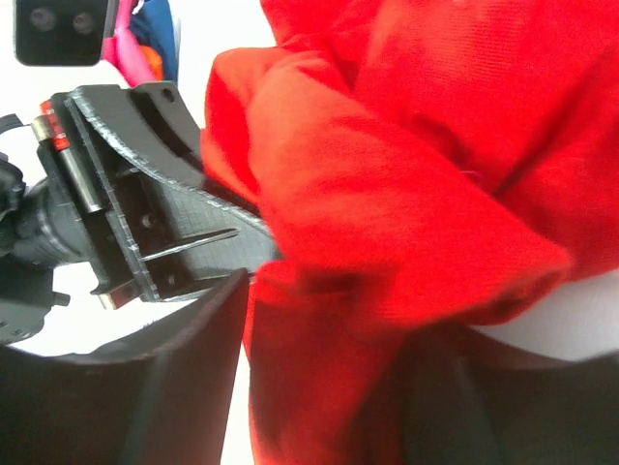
**Question:** Need the farther of pixel 162,200 and pixel 232,387 from the camera.
**Answer:** Pixel 162,200, it's more distant.

**Question:** How far is pixel 153,185 from pixel 333,420?
**Answer:** Around 0.125 m.

**Question:** Which is further off, pixel 532,162 or pixel 153,185?
**Answer:** I think pixel 153,185.

**Question:** Hey, which is nearer the camera, pixel 333,420 or pixel 236,146?
**Answer:** Should be pixel 333,420.

**Question:** distance pixel 191,185 and pixel 236,146
**Answer:** Approximately 0.026 m.

